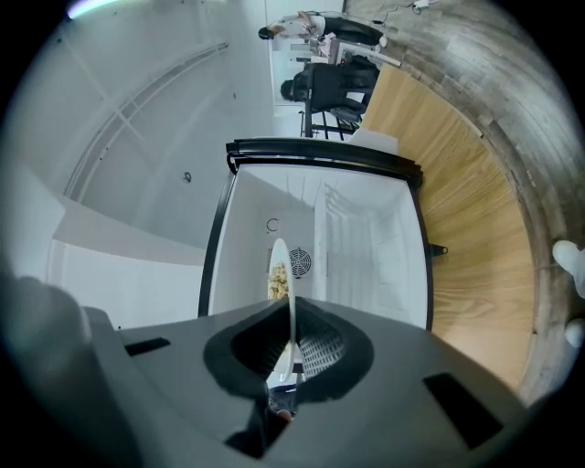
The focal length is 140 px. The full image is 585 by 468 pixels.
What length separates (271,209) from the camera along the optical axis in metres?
0.45

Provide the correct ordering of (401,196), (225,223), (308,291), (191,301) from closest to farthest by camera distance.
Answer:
(225,223), (401,196), (308,291), (191,301)

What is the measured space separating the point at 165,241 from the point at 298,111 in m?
4.93

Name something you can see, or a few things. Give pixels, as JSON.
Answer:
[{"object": "plate", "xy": [291, 293]}]

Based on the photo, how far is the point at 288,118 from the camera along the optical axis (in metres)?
3.71

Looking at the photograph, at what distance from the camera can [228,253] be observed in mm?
250

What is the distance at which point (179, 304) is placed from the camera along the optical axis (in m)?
2.12

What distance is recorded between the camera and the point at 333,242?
423 millimetres

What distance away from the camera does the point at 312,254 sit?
1.354ft

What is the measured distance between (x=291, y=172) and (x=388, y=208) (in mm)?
295

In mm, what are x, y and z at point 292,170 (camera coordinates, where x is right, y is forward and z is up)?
(1, 287, 135)

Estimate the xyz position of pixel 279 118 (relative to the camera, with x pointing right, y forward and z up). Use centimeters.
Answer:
(-42.7, 368.9, 366.2)

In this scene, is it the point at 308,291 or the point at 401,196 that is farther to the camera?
the point at 308,291

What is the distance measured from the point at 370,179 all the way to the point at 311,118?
4.790ft

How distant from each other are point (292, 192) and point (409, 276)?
1.183 ft

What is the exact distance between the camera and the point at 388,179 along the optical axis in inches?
11.00

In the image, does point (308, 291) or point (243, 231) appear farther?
point (308, 291)

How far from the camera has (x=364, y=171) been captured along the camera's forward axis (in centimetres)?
27.9
